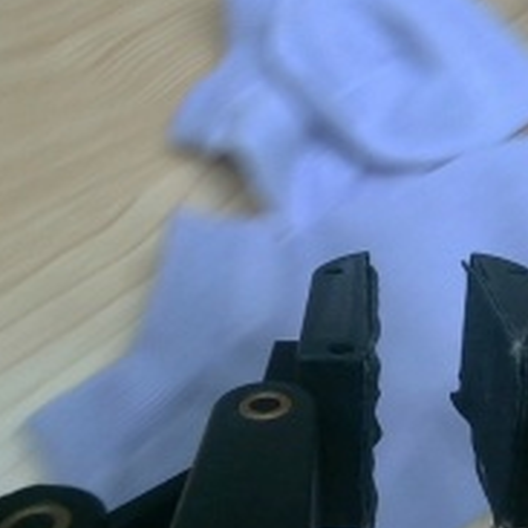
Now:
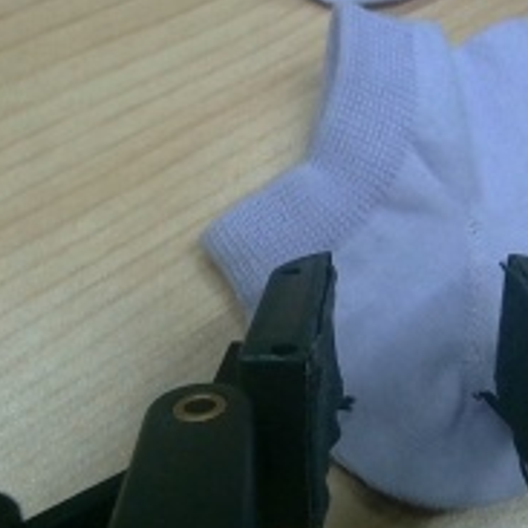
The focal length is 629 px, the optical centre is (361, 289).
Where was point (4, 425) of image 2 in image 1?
out of view
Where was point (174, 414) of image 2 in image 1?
on the gripper
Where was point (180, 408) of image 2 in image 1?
on the gripper
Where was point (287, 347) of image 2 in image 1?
on the gripper
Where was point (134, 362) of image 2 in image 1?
out of view
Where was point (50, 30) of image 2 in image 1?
out of view
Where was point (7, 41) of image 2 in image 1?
out of view
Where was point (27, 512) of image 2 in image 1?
on the gripper
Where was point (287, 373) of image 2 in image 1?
on the gripper
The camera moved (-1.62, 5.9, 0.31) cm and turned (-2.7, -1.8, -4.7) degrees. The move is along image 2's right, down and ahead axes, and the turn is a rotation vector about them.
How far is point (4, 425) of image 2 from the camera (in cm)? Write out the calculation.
In image 1: out of view, so can't triangulate
Depth ≈ 10.3 cm
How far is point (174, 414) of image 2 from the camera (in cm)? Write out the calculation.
In image 1: it moves with the camera, so can't triangulate
Depth ≈ 6.7 cm
